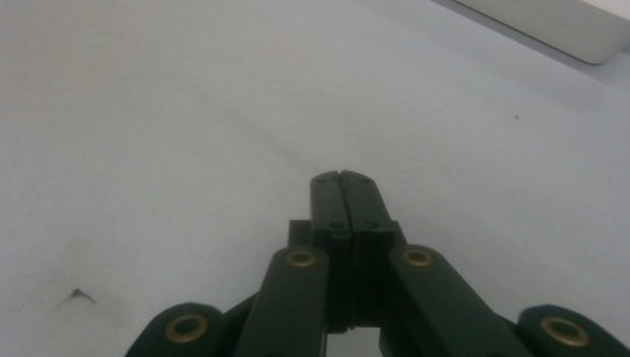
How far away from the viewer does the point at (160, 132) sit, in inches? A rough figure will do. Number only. 6
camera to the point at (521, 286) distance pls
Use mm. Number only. 138
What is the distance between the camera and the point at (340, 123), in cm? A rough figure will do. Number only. 17
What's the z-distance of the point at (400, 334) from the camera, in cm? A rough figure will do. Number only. 7
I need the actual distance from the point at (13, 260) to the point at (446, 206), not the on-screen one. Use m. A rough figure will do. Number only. 0.17
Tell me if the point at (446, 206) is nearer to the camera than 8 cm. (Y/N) N.
